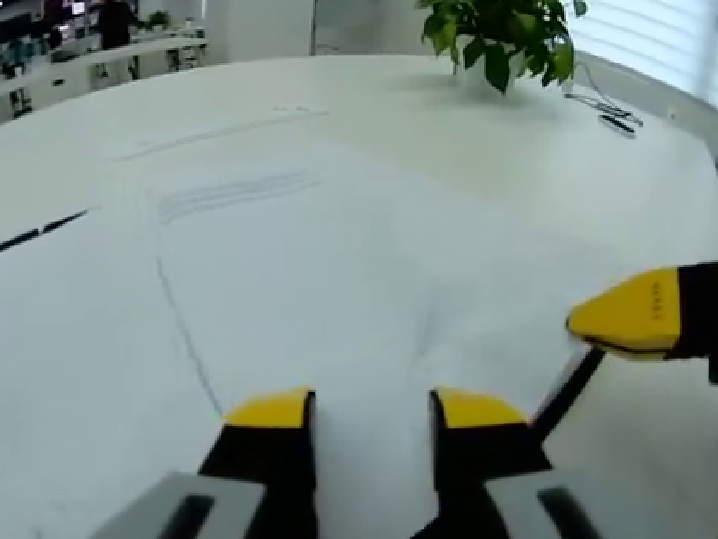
Find the depth of the point at (199,242). Give it in centimeters.
=> 21.1
How far does the camera sit from the point at (441,124) (centimeters)?
=> 46.9
closest to cam between the point at (132,216) and the point at (529,394)?
=> point at (529,394)
distance camera the point at (469,194)
Give it in centimeters.
=> 30.5
what is the distance from camera to the point at (202,300) minus the distance to the point at (429,426)
Give it in centimeters.
=> 4.6
Next, the distance between the point at (429,426) and the point at (441,124). Give it in centimeters.
=> 44.1
